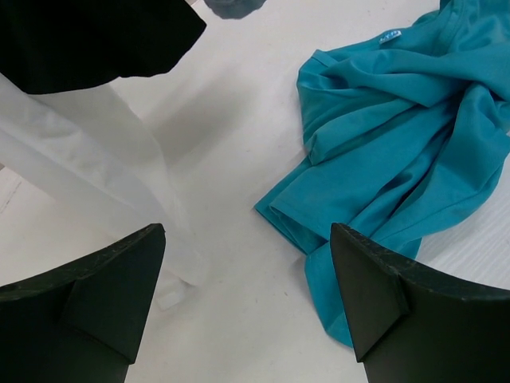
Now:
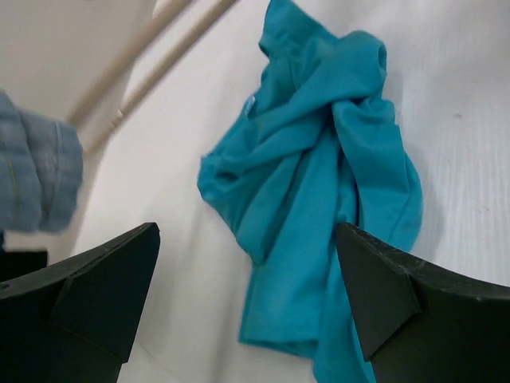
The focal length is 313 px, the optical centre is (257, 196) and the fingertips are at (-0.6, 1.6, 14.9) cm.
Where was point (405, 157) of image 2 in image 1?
[501, 164]
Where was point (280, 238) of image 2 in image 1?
[343, 158]
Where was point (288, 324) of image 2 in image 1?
[314, 216]
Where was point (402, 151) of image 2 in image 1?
[503, 158]
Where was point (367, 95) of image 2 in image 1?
[505, 99]
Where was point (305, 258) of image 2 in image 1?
[358, 183]
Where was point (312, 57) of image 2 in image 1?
[483, 34]
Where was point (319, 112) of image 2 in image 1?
[456, 84]
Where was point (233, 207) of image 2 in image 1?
[325, 107]
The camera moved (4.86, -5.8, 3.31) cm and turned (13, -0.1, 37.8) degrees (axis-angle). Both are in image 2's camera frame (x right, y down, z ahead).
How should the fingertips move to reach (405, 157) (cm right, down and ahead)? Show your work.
Match in image 1: (501, 164)
Lens distortion: small
With the camera's turn undone = (501, 164) rotated by (-13, 0.1, -37.8) degrees = (444, 94)
Disparity in y = 94 - 157 = -63 px
Pixels from centre = 94 - 196 = -102 px
Depth = (focal length × move down - pixels from centre × move ahead) / disparity = (313 × (-5.8) - (-102) × 3.31) / (-63) = (-1815.4 - (-337.62)) / (-63) = -1477.78 / (-63) = 23.5 cm
Right of the camera = (x - centre x) × depth / focal length = (405 - 257) × 23.5 / 313 = 11.1 cm
Down from the camera = (y - centre y) × depth / focal length = (157 - 196) × 23.5 / 313 = -2.9 cm
Offset = (right, down, depth) - fingertips = (11.1, -2.9, 23.5) - (-0.6, 1.6, 14.9) = (11.7, -4.5, 8.6) cm
If I closed now, would that point be between the fingertips? no
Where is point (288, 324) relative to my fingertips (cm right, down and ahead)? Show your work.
Match in image 1: (314, 216)
Lens distortion: small
With the camera's turn undone = (314, 216) rotated by (-13, 0.1, -37.8) degrees = (339, 243)
Disparity in y = 243 - 324 = -81 px
Pixels from centre = 243 - 196 = 47 px
Depth = (focal length × move down - pixels from centre × move ahead) / disparity = (313 × (-5.8) - 47 × 3.31) / (-81) = (-1815.4 - 155.57) / (-81) = -1970.97 / (-81) = 24.3 cm
Right of the camera = (x - centre x) × depth / focal length = (288 - 257) × 24.3 / 313 = 2.4 cm
Down from the camera = (y - centre y) × depth / focal length = (324 - 196) × 24.3 / 313 = 9.9 cm
Offset = (right, down, depth) - fingertips = (2.4, 9.9, 24.3) - (-0.6, 1.6, 14.9) = (3.0, 8.3, 9.4) cm
If I closed now, would that point be between the fingertips? no
